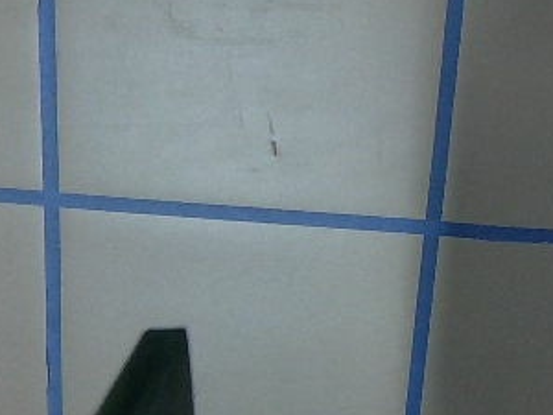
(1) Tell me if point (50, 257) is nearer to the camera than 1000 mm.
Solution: yes
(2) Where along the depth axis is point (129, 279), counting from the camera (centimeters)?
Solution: about 56.5 cm
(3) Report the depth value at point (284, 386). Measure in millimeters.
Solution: about 578 mm
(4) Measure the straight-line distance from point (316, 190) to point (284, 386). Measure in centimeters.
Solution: about 13.6 cm
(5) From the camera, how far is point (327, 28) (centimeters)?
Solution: about 49.4 cm
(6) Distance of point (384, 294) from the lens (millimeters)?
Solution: about 547 mm
